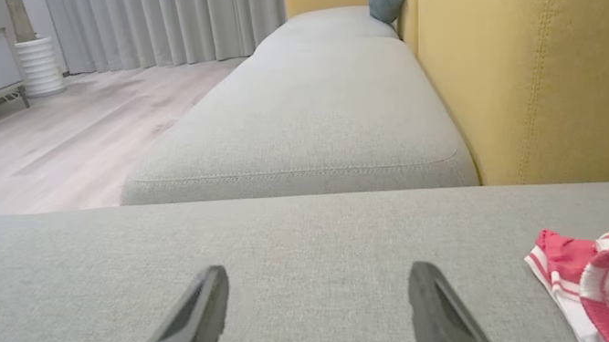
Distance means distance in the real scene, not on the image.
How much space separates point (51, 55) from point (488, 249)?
3.678 meters

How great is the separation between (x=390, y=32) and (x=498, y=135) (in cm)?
125.1

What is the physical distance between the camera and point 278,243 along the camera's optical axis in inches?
14.99

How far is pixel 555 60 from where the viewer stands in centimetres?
51.8

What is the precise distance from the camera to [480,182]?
682 mm

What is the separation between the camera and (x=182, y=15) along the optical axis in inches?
150.00

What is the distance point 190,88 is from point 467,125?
2509 millimetres

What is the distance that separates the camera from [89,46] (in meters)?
3.986

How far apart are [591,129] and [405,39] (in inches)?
52.54

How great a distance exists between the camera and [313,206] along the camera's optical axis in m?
0.454

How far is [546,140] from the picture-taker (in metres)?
0.552

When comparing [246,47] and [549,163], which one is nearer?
[549,163]

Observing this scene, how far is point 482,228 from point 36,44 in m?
3.599

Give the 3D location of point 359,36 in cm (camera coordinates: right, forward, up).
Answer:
(18.4, 158.5, 44.1)

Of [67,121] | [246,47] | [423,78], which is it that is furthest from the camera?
[246,47]

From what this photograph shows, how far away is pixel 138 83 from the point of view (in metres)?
3.342

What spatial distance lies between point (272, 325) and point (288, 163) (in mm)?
402

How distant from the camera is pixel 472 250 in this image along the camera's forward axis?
0.338m

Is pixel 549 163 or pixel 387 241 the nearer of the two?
pixel 387 241

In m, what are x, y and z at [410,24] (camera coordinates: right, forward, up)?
(0.374, 1.670, 0.510)

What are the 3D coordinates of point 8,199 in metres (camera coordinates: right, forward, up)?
(-1.043, 1.591, -0.100)

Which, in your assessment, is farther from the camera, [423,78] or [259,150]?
[423,78]

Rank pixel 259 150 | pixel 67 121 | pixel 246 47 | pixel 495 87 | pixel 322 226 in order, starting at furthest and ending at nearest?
pixel 246 47 > pixel 67 121 > pixel 259 150 > pixel 495 87 > pixel 322 226
